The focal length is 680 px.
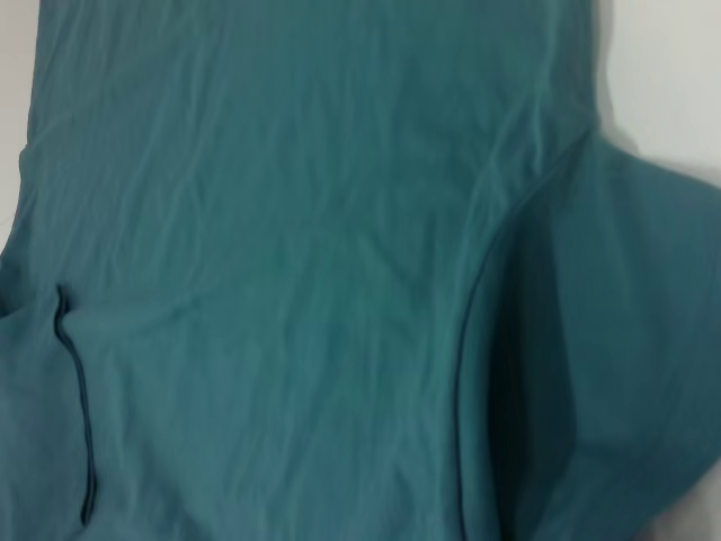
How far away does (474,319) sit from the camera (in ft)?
0.835

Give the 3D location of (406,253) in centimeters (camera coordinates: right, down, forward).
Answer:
(1.7, -0.9, 29.2)

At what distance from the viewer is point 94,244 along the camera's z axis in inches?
19.42

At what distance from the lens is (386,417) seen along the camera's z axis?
28.0cm

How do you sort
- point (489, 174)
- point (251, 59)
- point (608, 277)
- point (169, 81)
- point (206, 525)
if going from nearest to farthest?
point (608, 277), point (489, 174), point (206, 525), point (251, 59), point (169, 81)

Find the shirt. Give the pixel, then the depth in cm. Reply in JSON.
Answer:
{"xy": [283, 283], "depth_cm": 34.3}

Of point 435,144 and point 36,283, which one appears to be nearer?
point 435,144

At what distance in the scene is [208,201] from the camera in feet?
1.326

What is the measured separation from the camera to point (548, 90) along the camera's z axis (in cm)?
26.2

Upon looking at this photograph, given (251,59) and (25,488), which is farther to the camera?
(25,488)

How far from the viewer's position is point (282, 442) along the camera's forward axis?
1.052 ft

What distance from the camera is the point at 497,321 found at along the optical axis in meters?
0.249

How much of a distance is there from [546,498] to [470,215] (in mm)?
108

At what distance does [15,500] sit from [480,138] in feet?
1.370

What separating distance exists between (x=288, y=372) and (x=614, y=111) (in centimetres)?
18.4

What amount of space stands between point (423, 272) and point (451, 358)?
0.041 m

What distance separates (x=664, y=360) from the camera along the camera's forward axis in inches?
8.40

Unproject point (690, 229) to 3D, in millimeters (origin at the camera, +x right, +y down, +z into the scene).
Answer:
(102, -14, 217)
